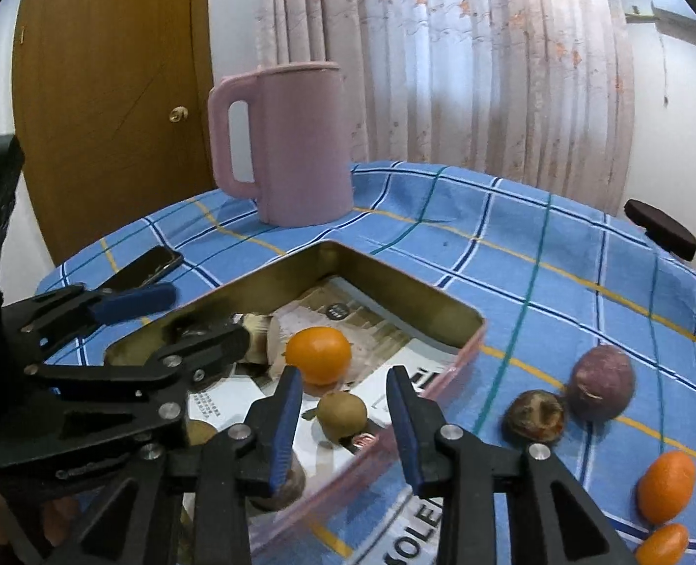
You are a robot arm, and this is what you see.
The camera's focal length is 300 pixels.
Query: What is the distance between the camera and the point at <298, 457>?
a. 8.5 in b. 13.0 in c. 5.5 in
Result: c.
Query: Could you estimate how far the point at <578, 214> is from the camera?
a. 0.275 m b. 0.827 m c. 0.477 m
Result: a.
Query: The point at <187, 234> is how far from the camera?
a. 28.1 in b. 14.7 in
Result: b.
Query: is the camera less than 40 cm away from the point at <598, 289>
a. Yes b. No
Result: a.
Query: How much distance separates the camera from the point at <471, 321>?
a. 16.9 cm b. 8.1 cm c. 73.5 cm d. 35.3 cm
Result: a.
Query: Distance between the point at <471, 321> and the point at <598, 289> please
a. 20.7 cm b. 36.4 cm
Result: a.
